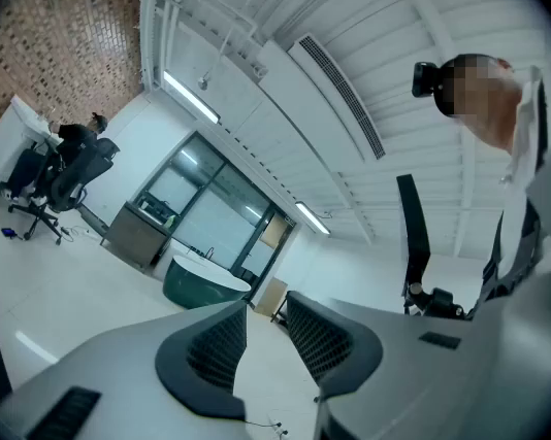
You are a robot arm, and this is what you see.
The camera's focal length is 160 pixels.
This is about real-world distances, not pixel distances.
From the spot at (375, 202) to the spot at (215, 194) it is 318 centimeters.
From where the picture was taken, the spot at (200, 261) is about 294 centimeters away.
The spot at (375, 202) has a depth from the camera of 251 centimeters.
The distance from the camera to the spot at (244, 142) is 296 centimeters.
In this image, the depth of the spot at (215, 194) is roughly 325 centimeters.
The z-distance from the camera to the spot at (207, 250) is 322 centimeters.
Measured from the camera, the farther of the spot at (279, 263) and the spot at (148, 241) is the spot at (279, 263).
